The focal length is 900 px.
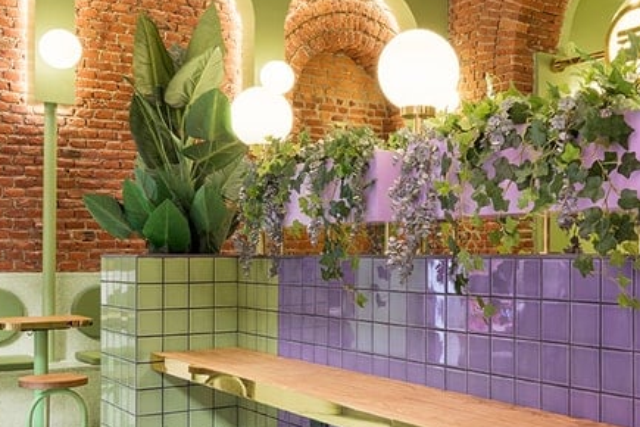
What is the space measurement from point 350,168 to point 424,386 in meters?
0.72

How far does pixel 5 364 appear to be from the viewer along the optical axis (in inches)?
230

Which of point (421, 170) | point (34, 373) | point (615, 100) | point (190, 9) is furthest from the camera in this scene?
point (190, 9)

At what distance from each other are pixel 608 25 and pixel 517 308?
6605 millimetres

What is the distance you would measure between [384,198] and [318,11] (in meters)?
5.16

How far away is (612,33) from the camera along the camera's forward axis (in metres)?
8.08

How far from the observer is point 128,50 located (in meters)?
6.85

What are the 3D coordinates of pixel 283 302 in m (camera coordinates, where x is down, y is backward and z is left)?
(0.34, -3.45, 0.13)

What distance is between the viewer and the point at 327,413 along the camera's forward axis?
7.74 feet

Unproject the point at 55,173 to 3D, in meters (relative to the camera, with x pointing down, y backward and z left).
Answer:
(-0.26, -6.24, 1.70)

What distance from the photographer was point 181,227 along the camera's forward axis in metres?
3.76

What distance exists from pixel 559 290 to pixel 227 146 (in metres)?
2.06

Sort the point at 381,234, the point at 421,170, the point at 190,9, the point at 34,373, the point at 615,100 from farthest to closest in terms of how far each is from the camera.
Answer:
the point at 190,9 → the point at 34,373 → the point at 381,234 → the point at 421,170 → the point at 615,100

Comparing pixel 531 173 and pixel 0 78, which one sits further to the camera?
pixel 0 78

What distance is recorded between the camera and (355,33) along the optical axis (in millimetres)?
7768

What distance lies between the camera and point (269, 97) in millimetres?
3600

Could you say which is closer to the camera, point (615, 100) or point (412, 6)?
point (615, 100)

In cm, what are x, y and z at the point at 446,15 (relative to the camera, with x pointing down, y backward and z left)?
(-173, -787, -112)

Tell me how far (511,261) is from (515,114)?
397 millimetres

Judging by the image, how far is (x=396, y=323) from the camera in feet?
9.00

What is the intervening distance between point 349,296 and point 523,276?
2.91ft

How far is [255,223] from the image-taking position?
11.3 ft

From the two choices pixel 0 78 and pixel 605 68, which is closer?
pixel 605 68
